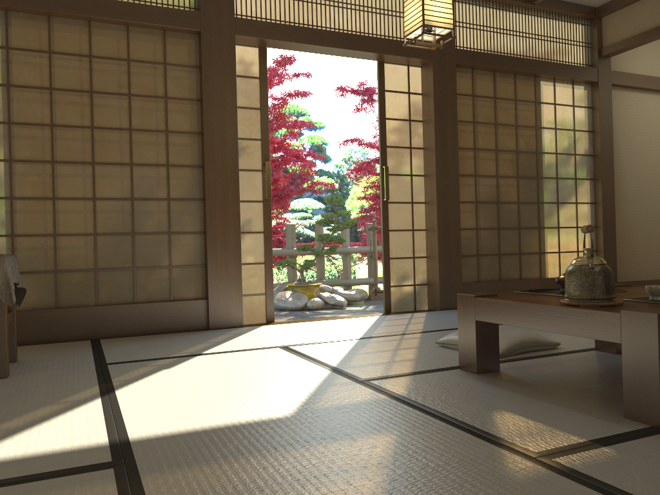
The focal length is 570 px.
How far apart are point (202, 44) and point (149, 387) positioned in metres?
2.77

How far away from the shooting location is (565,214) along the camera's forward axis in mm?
5821

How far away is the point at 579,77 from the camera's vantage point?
580 centimetres

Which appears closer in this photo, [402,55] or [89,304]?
[89,304]

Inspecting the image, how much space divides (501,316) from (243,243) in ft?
8.58

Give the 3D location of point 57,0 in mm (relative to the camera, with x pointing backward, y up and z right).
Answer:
(-3853, 1662, -1840)

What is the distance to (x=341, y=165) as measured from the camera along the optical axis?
11.5 meters

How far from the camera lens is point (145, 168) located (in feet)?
13.6

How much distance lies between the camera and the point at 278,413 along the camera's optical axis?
201 centimetres

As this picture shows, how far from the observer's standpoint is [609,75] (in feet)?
19.6

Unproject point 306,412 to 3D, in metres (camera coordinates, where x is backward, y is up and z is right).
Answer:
(-2.01, -0.58, -0.08)

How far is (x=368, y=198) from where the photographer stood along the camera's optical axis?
974cm

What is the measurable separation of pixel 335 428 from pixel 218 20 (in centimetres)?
347

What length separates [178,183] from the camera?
4.25 m

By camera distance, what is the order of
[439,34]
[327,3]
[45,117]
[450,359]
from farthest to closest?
1. [327,3]
2. [45,117]
3. [439,34]
4. [450,359]

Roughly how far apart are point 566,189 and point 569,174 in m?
0.16

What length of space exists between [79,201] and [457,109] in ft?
10.7

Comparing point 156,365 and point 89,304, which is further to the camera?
point 89,304

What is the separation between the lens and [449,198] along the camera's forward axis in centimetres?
513

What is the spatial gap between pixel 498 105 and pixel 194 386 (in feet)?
13.9

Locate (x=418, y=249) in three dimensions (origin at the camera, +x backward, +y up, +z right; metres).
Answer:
(-5.23, -0.01, 0.81)

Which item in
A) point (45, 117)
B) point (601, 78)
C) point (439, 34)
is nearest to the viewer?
point (439, 34)

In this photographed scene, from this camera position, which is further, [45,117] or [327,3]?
[327,3]
